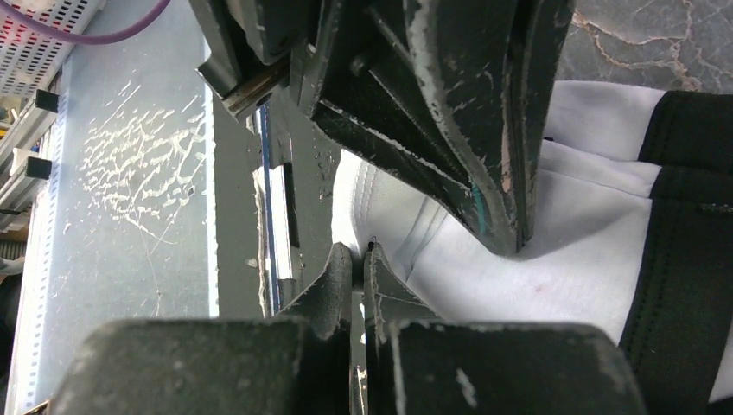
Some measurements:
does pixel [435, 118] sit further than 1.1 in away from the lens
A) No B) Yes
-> B
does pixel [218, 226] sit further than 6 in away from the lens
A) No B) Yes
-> B
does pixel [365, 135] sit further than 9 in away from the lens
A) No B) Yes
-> A
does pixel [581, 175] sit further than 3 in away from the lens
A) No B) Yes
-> B
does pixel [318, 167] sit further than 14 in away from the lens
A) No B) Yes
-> A
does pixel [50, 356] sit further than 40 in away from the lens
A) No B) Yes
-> A
